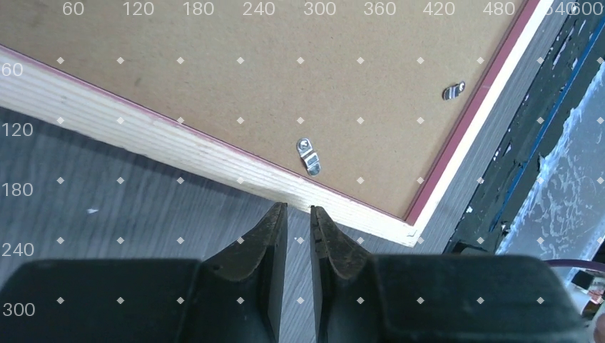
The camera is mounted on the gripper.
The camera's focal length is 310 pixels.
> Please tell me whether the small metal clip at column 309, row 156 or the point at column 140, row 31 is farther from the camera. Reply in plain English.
The small metal clip at column 309, row 156, it's more distant.
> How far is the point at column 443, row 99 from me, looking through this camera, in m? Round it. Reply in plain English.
That's 0.21 m.
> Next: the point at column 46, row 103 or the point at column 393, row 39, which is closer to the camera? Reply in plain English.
The point at column 46, row 103 is the nearer one.
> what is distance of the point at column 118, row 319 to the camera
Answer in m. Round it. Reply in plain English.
Depth: 0.03 m.
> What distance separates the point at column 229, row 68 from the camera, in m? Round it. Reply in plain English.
0.13 m.
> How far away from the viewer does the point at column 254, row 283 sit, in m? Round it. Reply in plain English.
Roughly 0.06 m.
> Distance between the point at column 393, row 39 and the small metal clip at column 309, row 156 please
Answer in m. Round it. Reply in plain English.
The distance is about 0.08 m.
